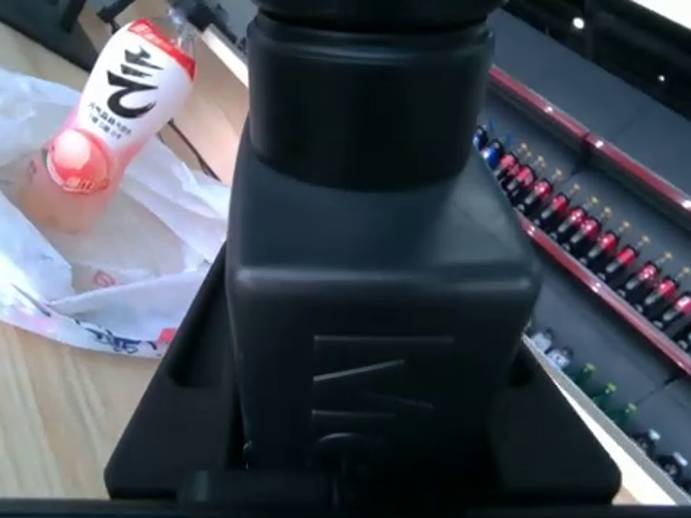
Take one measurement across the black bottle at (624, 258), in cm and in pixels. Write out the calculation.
Physical size: about 23.8 cm
Edge pixels: (603, 279), (648, 237)
Size in the image = sqrt((648 - 603)^2 + (279 - 237)^2) = 62 px
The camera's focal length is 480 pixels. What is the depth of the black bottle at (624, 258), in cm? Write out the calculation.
Distance from the camera = focal length * physical size / size in the image = 480 * 23.8 / 62 = 184.3 cm
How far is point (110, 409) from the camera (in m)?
0.289
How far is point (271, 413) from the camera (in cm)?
6.8
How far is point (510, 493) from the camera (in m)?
0.065
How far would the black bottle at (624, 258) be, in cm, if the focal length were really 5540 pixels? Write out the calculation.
Distance from the camera = focal length * physical size / size in the image = 5540 * 23.8 / 62 = 2126.6 cm
